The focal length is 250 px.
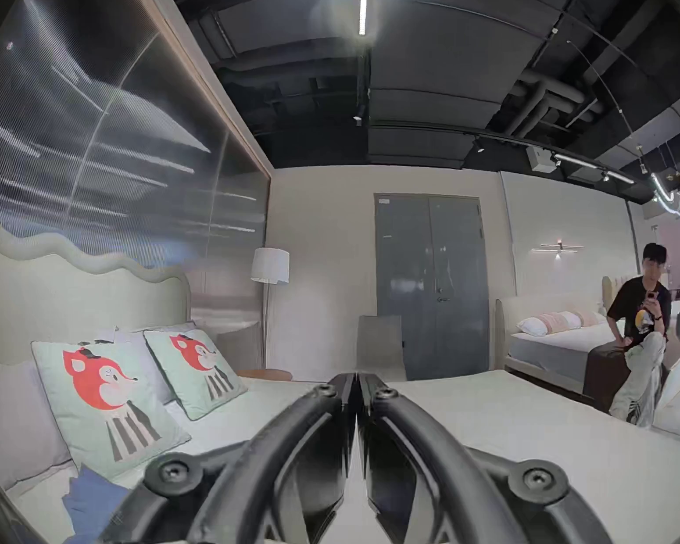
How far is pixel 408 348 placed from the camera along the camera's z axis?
2776mm

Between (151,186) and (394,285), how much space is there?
2.552 meters

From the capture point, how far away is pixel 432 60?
4.576 ft

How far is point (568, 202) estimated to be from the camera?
278.4cm

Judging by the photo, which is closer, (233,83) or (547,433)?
(547,433)

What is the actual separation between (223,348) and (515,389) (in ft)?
6.844

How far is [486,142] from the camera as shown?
305.2 centimetres

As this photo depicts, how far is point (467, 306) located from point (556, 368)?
54.47 inches

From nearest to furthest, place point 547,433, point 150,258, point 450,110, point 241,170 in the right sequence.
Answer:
1. point 547,433
2. point 150,258
3. point 450,110
4. point 241,170

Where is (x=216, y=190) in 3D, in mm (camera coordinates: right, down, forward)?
(-1066, -689, 1901)

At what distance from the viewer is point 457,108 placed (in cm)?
191.2

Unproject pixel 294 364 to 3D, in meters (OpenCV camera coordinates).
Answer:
(-0.548, 1.085, 2.795)

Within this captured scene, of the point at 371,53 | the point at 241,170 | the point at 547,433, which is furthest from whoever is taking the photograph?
the point at 241,170

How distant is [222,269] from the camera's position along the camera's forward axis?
2039 mm

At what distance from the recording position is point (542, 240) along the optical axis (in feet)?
9.055

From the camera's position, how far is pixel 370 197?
3.047 metres

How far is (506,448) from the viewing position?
48.4 centimetres

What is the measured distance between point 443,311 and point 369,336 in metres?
1.273

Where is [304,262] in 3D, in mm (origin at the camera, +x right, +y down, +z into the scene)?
(-432, -118, 2986)

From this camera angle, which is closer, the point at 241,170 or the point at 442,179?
the point at 241,170

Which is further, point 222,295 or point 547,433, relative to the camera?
point 222,295

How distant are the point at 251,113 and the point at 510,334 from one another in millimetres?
4688

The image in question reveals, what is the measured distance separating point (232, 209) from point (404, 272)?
2011 millimetres
